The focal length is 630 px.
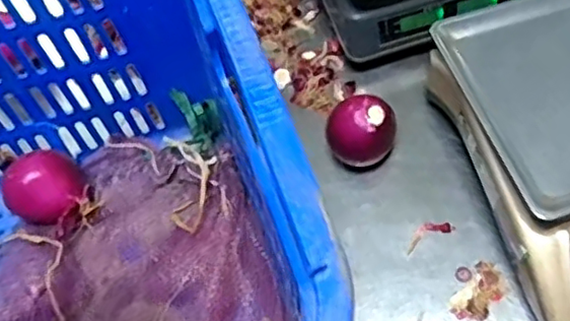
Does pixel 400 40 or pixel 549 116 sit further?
pixel 400 40

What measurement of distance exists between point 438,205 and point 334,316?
37.2 cm

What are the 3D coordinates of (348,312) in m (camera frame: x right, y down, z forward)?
(0.031, 0.074, 0.300)

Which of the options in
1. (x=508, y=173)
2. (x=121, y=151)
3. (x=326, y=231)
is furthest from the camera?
(x=121, y=151)

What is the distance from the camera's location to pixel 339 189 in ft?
2.198

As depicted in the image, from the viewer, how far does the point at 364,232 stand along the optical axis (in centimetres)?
64.1

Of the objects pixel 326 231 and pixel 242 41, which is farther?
pixel 242 41

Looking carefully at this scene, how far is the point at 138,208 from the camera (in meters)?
0.670

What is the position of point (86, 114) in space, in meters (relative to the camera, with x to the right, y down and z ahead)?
(-0.188, -0.044, 0.667)

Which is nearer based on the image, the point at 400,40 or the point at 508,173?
the point at 508,173

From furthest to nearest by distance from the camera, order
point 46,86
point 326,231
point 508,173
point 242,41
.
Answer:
1. point 46,86
2. point 508,173
3. point 242,41
4. point 326,231

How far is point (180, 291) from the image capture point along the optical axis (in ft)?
1.975

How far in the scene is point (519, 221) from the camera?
544mm

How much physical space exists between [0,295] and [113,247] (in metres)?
0.105

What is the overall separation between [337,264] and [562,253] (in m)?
0.304

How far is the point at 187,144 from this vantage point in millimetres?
667

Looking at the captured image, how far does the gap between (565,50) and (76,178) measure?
1.665 ft

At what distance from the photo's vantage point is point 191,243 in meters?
0.655

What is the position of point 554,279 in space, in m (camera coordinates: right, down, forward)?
(0.242, 0.107, 0.525)

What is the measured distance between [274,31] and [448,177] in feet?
0.905

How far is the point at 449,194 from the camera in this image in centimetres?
65.0

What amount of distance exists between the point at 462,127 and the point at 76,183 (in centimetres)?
38.4

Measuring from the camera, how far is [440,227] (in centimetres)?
62.9
